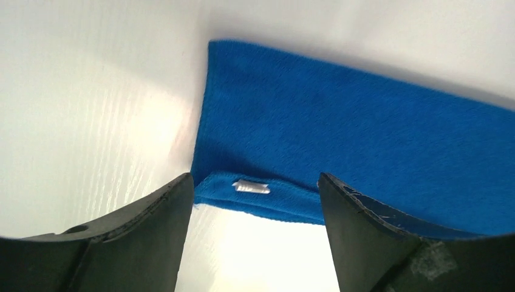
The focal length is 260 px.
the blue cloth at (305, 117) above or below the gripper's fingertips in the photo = Above
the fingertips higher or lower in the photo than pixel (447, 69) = Lower
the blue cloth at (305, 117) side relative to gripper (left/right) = Right
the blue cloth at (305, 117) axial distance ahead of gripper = 5 cm
